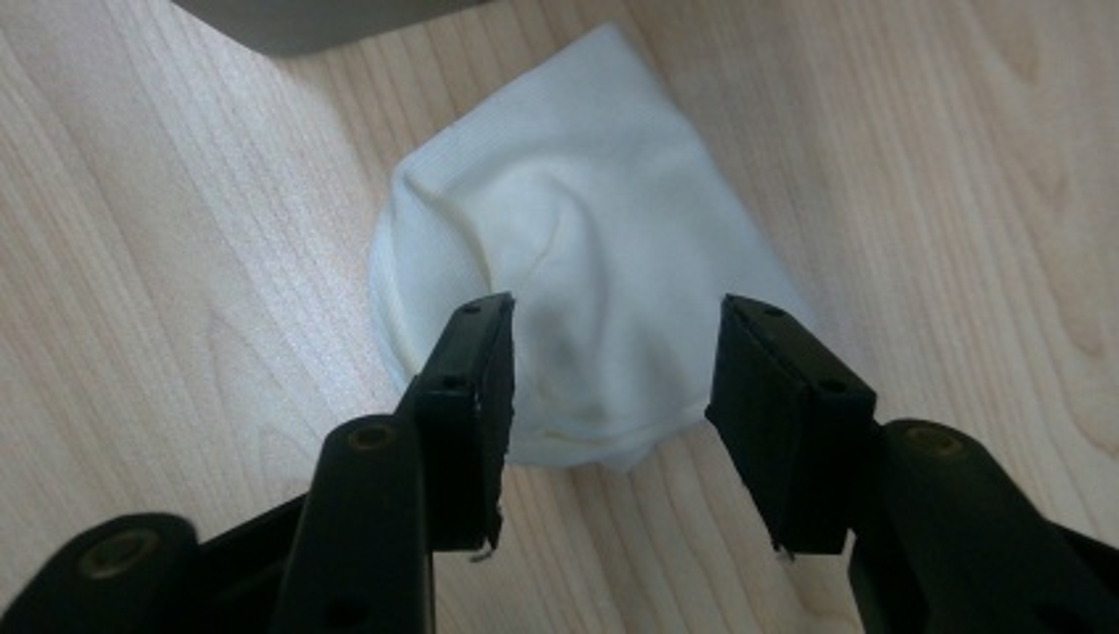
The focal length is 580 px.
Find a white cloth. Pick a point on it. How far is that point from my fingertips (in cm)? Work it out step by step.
Where the fingertips would meet: at (603, 350), depth: about 11.2 cm
White cloth: at (566, 204), depth: about 12.4 cm
Ahead = object depth - fingertip depth = 12.4 - 11.2 = 1.2 cm
Right of the fingertips: about -0.7 cm
Down from the fingertips: about -3.1 cm
Total distance = sqrt(ahead^2 + right^2 + down^2) = sqrt(1.2^2 + (-0.7)^2 + (-3.1)^2) = 3.4 cm
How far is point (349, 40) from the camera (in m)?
0.133
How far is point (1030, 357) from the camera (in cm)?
16.8
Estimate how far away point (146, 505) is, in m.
0.144
